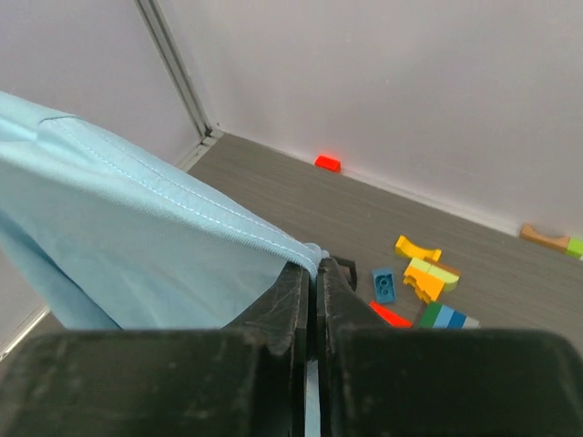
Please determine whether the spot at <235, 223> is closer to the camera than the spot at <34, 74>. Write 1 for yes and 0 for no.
1
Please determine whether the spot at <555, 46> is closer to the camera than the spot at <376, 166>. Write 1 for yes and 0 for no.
1
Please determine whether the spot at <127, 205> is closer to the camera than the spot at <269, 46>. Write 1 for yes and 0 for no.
1
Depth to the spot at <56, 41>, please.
26.7 inches.
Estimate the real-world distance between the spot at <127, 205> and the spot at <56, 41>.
26.2 inches.
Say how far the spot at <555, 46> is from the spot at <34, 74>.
30.2 inches.
